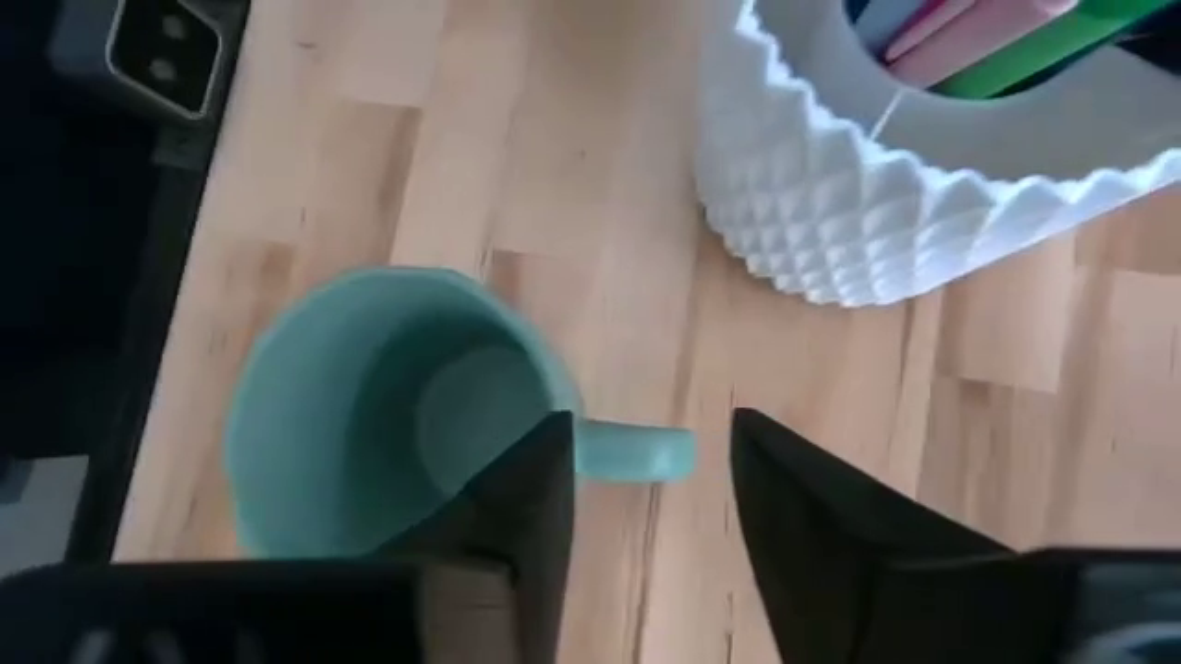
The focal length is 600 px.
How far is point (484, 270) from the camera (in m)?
0.249
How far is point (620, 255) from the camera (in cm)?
24.3
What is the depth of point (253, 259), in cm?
26.1
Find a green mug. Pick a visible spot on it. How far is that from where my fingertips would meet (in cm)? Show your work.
Where the fingertips would meet: at (660, 436), depth ≈ 10.9 cm
Green mug: at (403, 377), depth ≈ 21.5 cm
Ahead = object depth - fingertip depth = 21.5 - 10.9 = 10.6 cm
Right of the fingertips ≈ -8.2 cm
Down from the fingertips ≈ -0.3 cm
Distance = √(ahead² + right² + down²) = √(10.6² + (-8.2)² + (-0.3)²) = 13.4 cm
